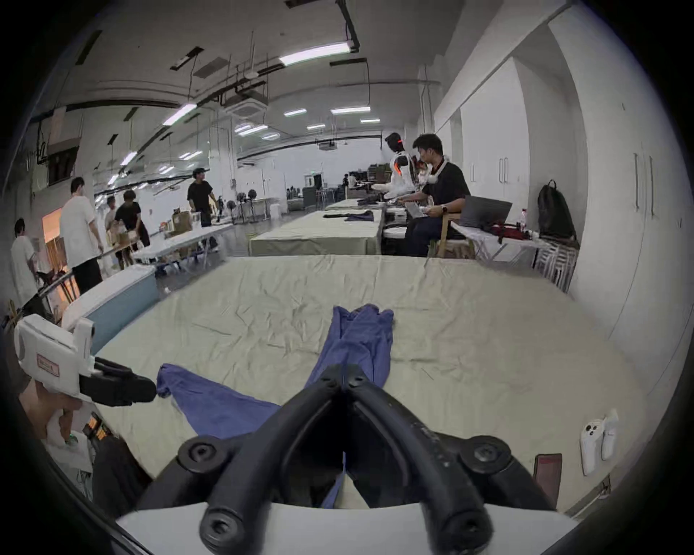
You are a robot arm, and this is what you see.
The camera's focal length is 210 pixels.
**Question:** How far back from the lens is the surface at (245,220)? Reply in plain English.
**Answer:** From the viewpoint of this photo, the surface at (245,220) is 258 in away.

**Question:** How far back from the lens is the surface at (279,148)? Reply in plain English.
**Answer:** From the viewpoint of this photo, the surface at (279,148) is 267 in away.

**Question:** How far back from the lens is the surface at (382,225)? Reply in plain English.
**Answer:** From the viewpoint of this photo, the surface at (382,225) is 95 in away.

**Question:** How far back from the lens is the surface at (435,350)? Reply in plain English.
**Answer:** From the viewpoint of this photo, the surface at (435,350) is 19 in away.

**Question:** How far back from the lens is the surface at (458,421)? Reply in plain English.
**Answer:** From the viewpoint of this photo, the surface at (458,421) is 11 in away.

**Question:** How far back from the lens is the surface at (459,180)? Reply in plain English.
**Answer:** From the viewpoint of this photo, the surface at (459,180) is 52 in away.

